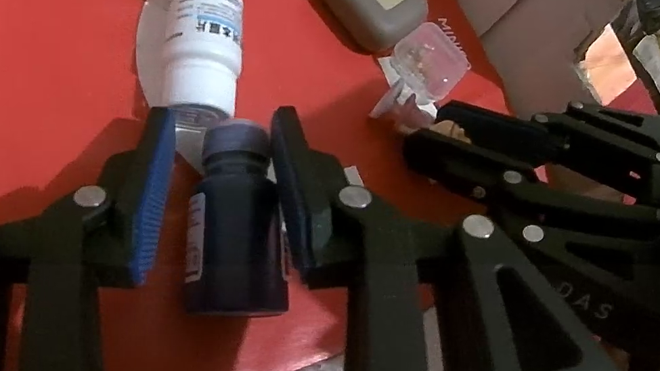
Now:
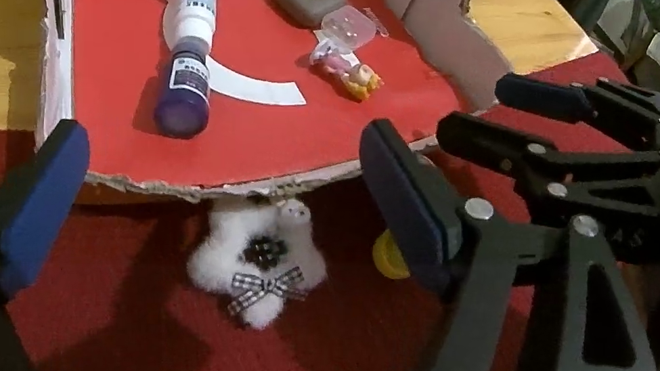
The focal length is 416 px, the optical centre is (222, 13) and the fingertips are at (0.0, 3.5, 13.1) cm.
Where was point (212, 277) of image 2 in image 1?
out of view
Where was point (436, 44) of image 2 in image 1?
[527, 86]
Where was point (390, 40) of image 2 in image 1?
[472, 77]
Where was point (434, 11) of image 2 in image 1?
[533, 41]
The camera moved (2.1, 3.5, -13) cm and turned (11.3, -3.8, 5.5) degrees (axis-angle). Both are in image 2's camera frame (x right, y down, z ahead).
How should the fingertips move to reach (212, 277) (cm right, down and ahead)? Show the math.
Match in image 1: out of view, so can't triangulate
Depth ≈ 14.9 cm
Right of the camera ≈ -0.4 cm
Down from the camera ≈ 11.0 cm
From the fingertips = (right, down, depth) − fingertips = (-0.4, 11.0, 14.9) − (0.0, 3.5, 13.1) = (-0.4, 7.5, 1.8) cm
Would the fingertips close on that exact spot? no
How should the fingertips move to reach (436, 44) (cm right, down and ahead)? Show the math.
Match in image 1: (527, 86)
Lens distortion: too large to triangulate
Depth ≈ 29.5 cm
Right of the camera ≈ 16.8 cm
Down from the camera ≈ 2.4 cm
From the fingertips = (right, down, depth) − fingertips = (16.8, 2.4, 29.5) − (0.0, 3.5, 13.1) = (16.8, -1.1, 16.4) cm
Would the fingertips close on that exact spot? no
